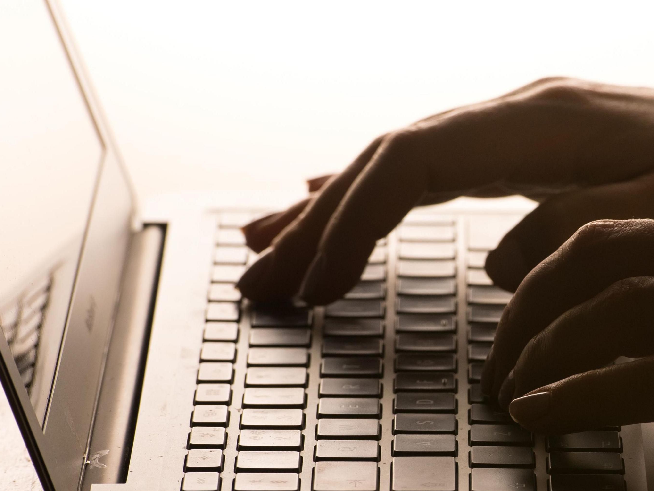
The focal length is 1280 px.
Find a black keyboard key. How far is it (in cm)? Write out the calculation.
Location: (584, 462)
Edges: (547, 462), (624, 464)
Apparent size = √((624 − 547)² + (464 − 462)²) = 77 px
Actual size ≈ 1.8 cm
Depth = focal length × actual size / apparent size = 1280 × 1.8 / 77 = 29.9 cm
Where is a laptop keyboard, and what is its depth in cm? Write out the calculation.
Location: (359, 378)
Edges: (202, 363), (616, 430)
Apparent size = √((616 − 202)² + (430 − 363)²) = 419 px
Actual size ≈ 10.4 cm
Depth = focal length × actual size / apparent size = 1280 × 10.4 / 419 = 31.8 cm
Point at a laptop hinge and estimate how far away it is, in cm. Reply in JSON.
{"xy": [124, 363], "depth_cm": 33.0}
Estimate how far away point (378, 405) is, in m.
0.313
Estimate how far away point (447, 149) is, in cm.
34.1
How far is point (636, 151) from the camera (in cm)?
34.7
